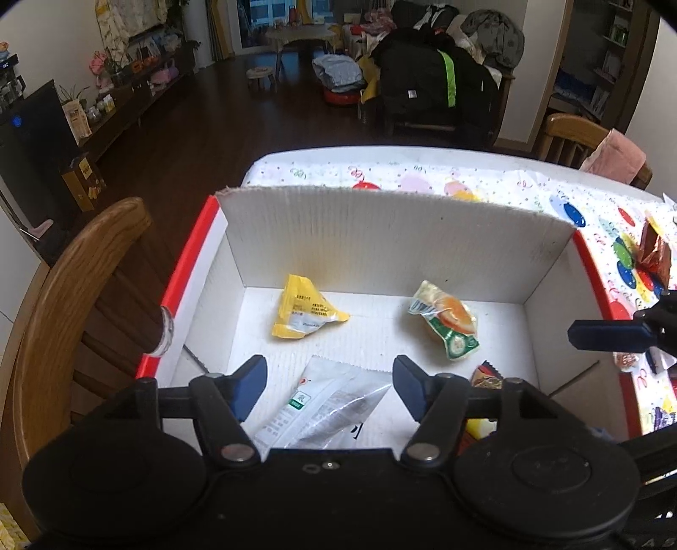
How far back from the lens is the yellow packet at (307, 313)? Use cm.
23.3cm
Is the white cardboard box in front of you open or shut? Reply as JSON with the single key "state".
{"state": "open"}
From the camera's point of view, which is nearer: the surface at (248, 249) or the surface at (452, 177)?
the surface at (248, 249)
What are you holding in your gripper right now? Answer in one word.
Nothing
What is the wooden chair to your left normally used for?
It is normally used for sitting on.
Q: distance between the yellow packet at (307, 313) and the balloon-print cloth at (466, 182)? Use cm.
29.5cm
